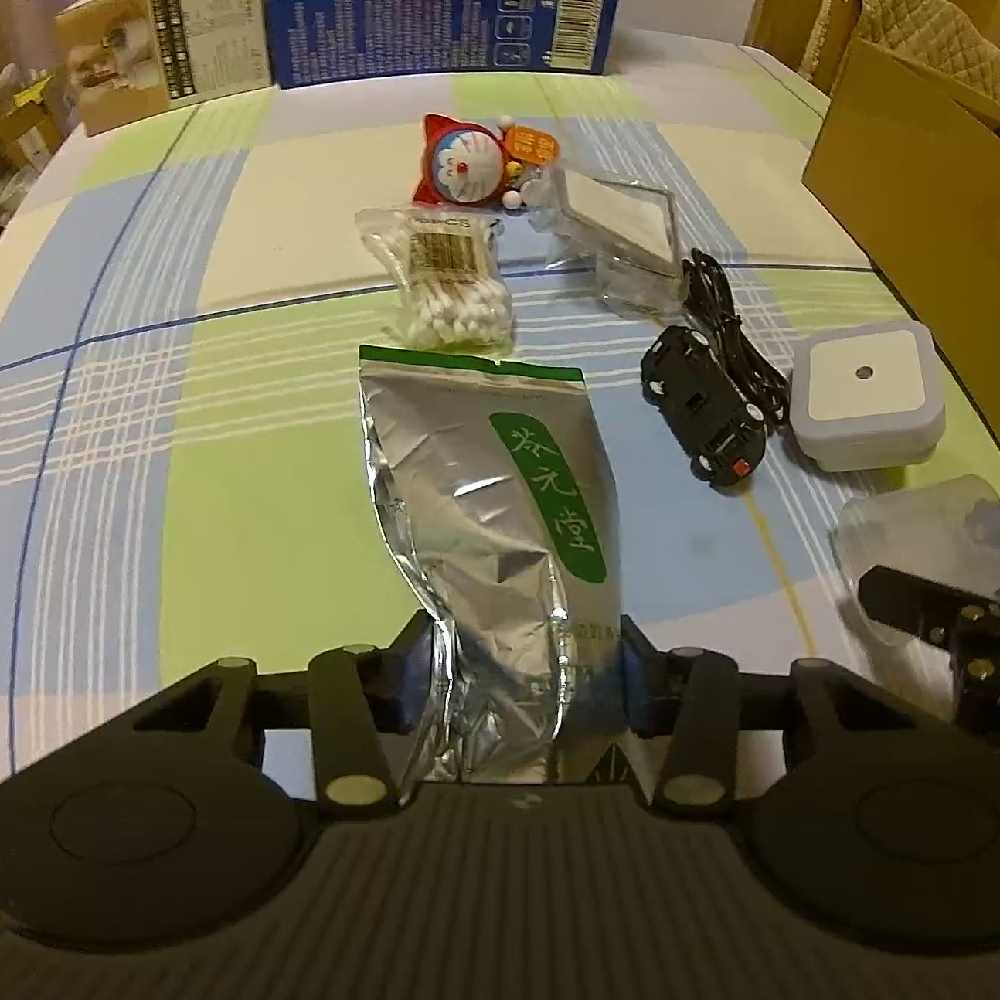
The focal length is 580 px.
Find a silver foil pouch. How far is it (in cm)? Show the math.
Location: (492, 486)
Edges: (401, 569), (617, 550)
Span in pixels = sqrt((617 - 401)^2 + (569 - 550)^2) = 217 px
Physical span ≈ 5.5 cm
Depth = focal length * physical span / span in pixels = 580 * 5.5 / 217 = 14.7 cm
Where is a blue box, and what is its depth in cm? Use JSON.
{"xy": [320, 39], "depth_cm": 33.4}
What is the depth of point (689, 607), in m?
0.19
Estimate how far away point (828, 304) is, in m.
0.28
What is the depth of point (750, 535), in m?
0.20
